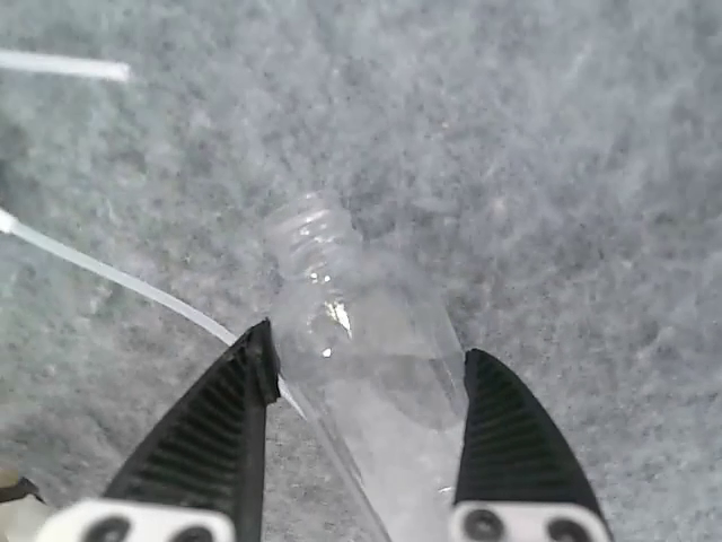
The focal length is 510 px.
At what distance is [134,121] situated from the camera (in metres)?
0.131

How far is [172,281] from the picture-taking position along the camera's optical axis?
14.8cm

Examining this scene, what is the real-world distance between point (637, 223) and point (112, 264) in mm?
147

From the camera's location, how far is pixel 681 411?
0.543 ft

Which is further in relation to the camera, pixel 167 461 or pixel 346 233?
pixel 346 233

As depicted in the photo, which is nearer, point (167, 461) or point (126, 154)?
point (167, 461)

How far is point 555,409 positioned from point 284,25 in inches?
5.44

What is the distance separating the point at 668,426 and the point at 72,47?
206 millimetres

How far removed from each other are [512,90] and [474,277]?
0.051 m

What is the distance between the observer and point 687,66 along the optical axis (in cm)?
12.4

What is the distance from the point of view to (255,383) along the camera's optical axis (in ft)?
0.379

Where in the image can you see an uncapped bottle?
(339, 294)

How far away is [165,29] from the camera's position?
124 millimetres

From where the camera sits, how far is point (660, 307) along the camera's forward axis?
0.150 meters

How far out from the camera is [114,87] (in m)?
0.128

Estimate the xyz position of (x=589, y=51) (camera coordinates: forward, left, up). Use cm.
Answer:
(12.4, -5.3, 5.3)

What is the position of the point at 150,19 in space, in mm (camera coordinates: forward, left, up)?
(123, 53, 61)
